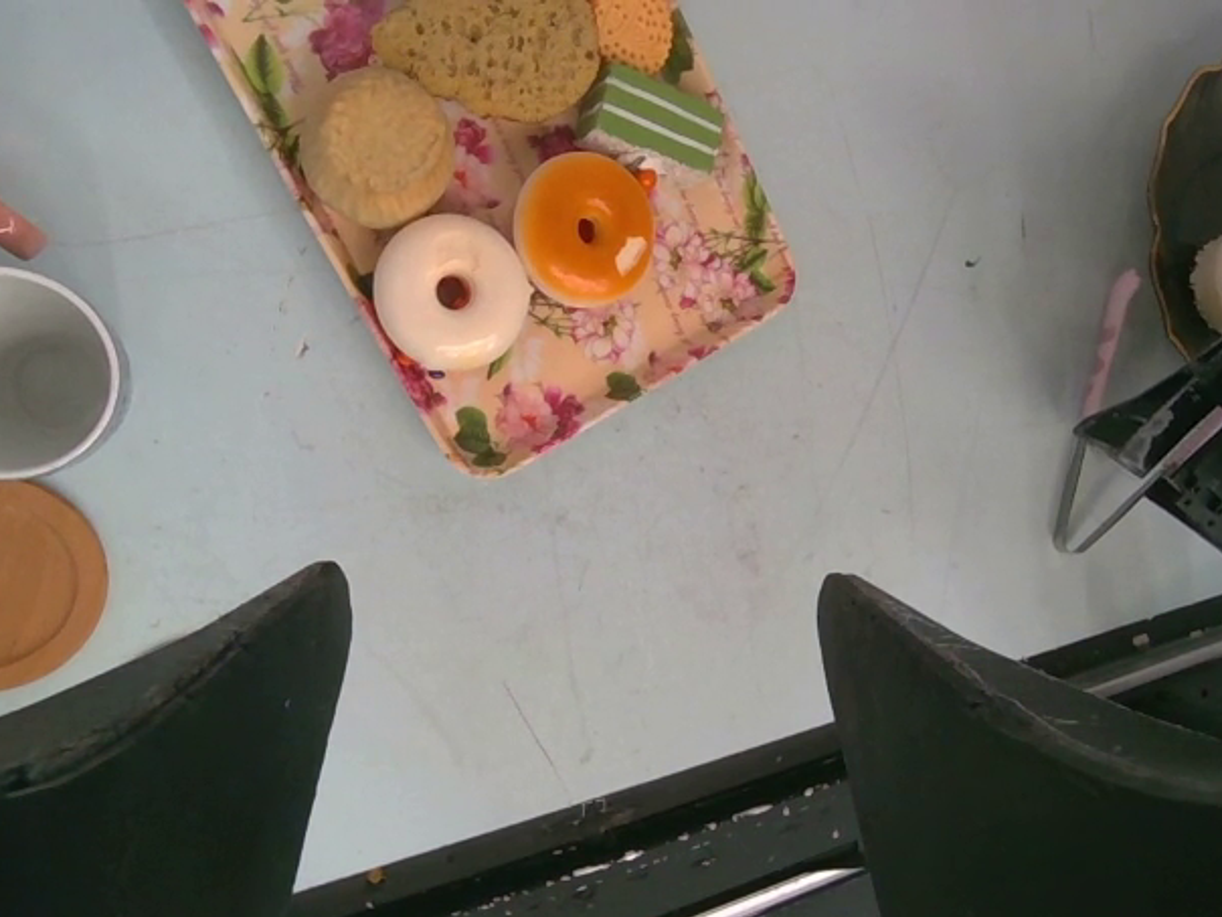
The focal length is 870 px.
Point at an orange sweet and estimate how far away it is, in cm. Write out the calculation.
Pixel: (581, 217)
Edge pixels: (584, 152), (584, 306)
Apparent size = 306 - 152 = 154 px
True size ≈ 6.9 cm
Distance = focal length × true size / apparent size = 870 × 6.9 / 154 = 39.0 cm
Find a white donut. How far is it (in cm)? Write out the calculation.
Pixel: (450, 339)
Edge pixels: (395, 236), (506, 347)
Apparent size = √((506 - 395)² + (347 - 236)²) = 157 px
True size ≈ 6.7 cm
Distance = focal length × true size / apparent size = 870 × 6.7 / 157 = 37.1 cm
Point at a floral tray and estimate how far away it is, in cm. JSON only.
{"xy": [587, 359], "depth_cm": 43.7}
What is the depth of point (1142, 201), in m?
0.570
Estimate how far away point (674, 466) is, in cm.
46.0
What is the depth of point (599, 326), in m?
0.438
